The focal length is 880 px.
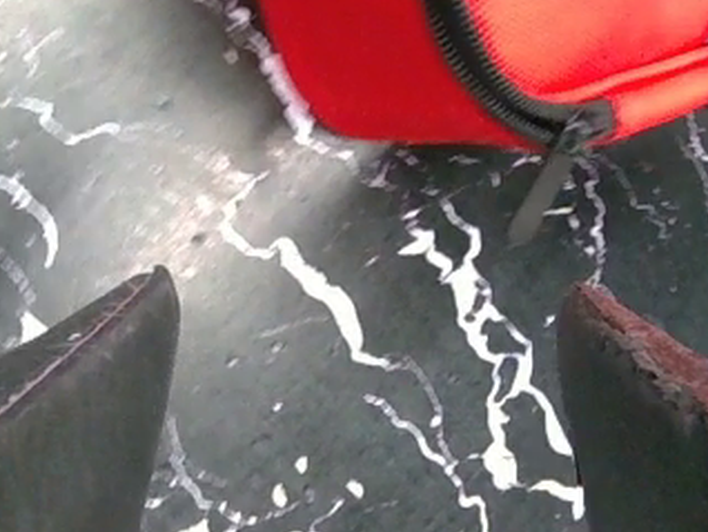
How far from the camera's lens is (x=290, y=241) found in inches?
10.77

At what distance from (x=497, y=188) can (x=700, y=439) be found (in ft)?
0.761

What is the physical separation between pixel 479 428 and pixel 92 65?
0.187 m

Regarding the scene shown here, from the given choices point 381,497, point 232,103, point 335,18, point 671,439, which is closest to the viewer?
point 671,439

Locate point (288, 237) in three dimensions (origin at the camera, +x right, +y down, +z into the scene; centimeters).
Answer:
(-2.0, -0.9, 27.3)

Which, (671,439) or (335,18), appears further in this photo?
(335,18)

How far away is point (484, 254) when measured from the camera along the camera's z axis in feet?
1.030

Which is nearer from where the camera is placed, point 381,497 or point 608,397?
point 608,397

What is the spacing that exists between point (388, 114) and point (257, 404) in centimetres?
10.2

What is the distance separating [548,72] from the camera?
20.2 cm

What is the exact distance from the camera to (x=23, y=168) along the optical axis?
0.754 ft

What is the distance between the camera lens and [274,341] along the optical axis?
27.6 cm

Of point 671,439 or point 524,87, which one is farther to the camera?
point 524,87

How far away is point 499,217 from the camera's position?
315mm

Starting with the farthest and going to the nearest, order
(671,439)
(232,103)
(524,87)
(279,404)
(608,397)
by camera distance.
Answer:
(279,404) > (232,103) > (524,87) > (608,397) > (671,439)

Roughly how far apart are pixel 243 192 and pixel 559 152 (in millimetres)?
99

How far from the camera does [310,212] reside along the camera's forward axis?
0.903 feet

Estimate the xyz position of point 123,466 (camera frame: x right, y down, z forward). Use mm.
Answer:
(-32, 28, 125)

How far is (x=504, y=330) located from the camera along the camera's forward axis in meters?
0.325

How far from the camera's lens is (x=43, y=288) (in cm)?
23.8

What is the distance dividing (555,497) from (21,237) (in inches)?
8.96

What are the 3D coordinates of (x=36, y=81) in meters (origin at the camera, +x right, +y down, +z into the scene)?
(-0.083, -0.049, 0.228)
